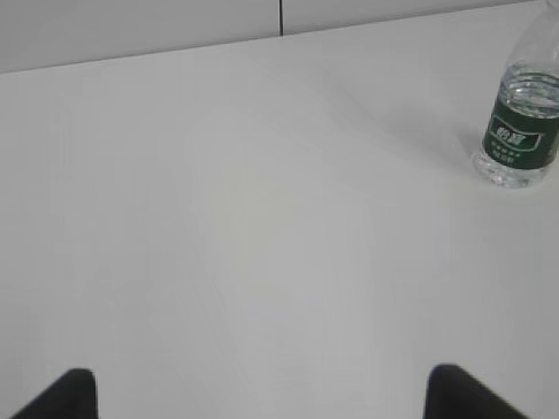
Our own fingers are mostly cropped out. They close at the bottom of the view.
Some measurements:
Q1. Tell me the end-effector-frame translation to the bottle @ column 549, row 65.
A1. Right by 21.8 cm, then up by 4.7 cm, then forward by 34.5 cm

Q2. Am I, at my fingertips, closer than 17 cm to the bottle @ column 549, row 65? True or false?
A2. False

